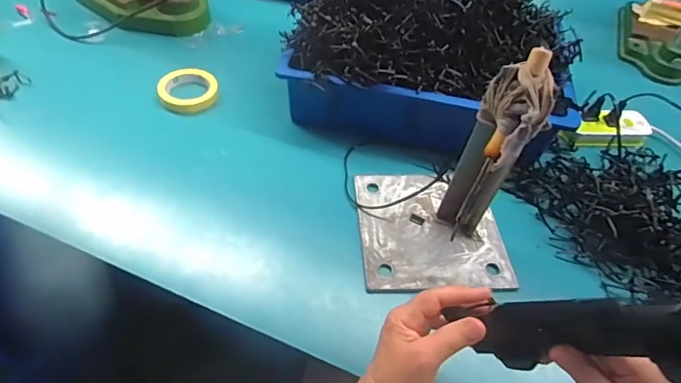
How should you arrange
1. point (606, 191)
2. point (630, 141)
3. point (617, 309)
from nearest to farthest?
point (617, 309), point (606, 191), point (630, 141)

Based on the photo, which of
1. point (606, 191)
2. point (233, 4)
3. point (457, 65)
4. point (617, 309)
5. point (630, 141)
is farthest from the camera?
point (233, 4)

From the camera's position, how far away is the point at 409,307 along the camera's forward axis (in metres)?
0.421

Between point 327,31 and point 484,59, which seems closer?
point 327,31

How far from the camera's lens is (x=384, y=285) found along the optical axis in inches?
22.36

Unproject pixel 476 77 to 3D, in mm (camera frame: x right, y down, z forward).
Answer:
(212, -180, 702)

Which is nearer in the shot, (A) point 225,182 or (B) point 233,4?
(A) point 225,182

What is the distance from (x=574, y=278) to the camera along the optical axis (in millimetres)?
618

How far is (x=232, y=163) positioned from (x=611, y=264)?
57.1 centimetres

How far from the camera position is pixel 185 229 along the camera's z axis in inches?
24.87

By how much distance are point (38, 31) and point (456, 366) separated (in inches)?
38.43

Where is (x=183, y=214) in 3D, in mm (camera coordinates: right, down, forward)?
(-240, 34, 649)

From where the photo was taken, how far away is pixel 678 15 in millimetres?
945

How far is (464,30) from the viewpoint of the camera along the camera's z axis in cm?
69.1

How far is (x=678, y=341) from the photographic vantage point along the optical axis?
0.325 metres

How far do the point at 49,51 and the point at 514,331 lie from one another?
0.914 meters

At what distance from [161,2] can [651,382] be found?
93.9cm

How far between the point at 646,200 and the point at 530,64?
31.6 centimetres

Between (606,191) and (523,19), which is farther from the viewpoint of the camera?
(523,19)

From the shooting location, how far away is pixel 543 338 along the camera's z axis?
0.398 metres

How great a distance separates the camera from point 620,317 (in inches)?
13.33

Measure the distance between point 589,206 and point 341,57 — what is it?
1.311ft

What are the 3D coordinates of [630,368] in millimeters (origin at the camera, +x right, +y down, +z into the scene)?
(234, 144, 377)
